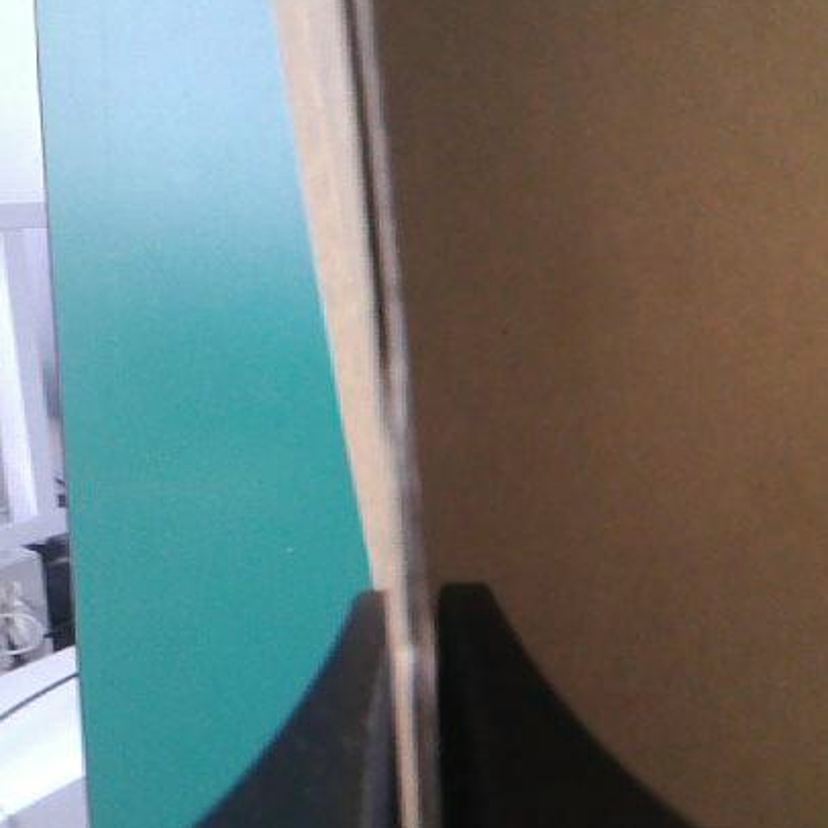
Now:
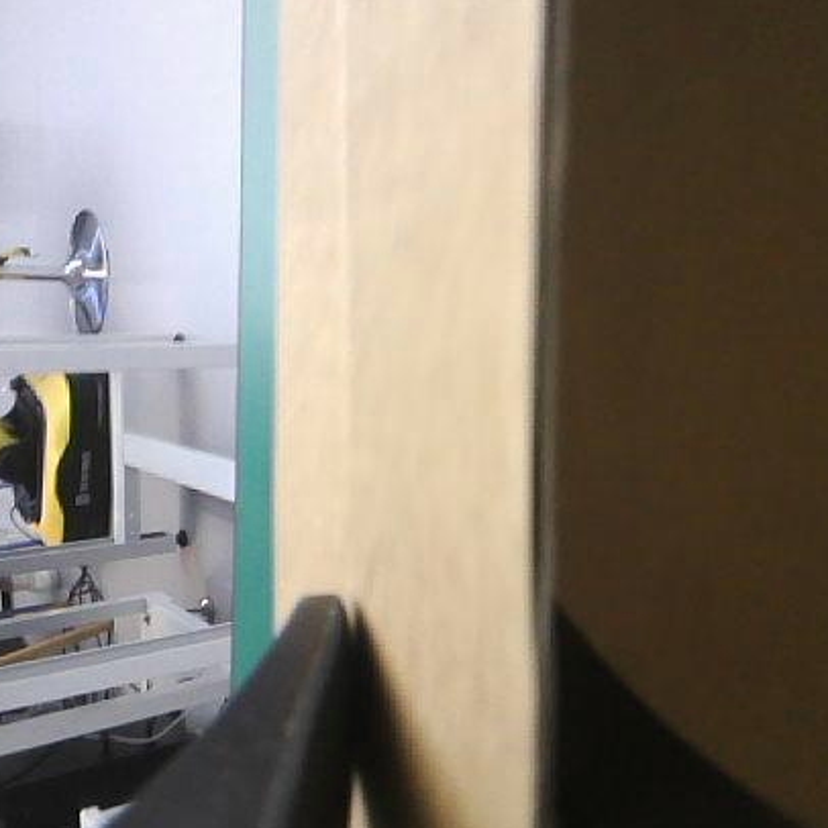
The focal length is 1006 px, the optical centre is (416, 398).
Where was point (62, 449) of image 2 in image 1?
out of view
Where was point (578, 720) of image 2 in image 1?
on the gripper
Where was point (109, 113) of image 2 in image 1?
out of view
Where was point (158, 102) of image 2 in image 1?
out of view
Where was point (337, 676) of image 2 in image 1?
on the gripper
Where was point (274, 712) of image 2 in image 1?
on the gripper
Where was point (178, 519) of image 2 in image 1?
out of view
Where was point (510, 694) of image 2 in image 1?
moved
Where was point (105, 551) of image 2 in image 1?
out of view
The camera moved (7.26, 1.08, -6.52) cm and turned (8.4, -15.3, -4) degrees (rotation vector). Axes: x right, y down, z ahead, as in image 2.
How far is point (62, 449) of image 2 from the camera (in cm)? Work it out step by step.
Match in image 1: out of view, so can't triangulate
Estimated depth ≈ 370.9 cm
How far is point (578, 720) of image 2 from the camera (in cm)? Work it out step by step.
Match in image 1: it moves with the camera, so can't triangulate
Estimated depth ≈ 8.6 cm
